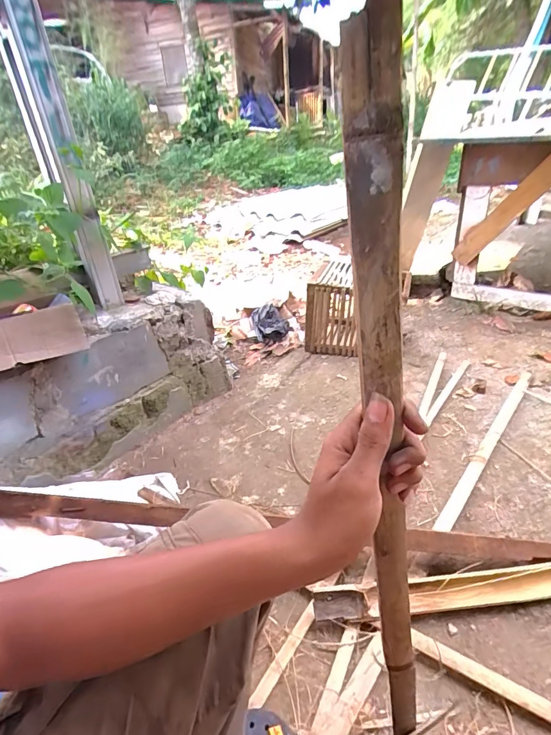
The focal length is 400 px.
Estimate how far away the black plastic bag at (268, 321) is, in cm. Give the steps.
Opposite edges: (263, 305), (277, 343)
True span ≈ 17.9 cm
Span in pixels = √((277 − 263)² + (343 − 305)²) = 40 px
Depth = focal length × true span ÷ span in pixels = 400 × 17.9 ÷ 40 = 179.0 cm
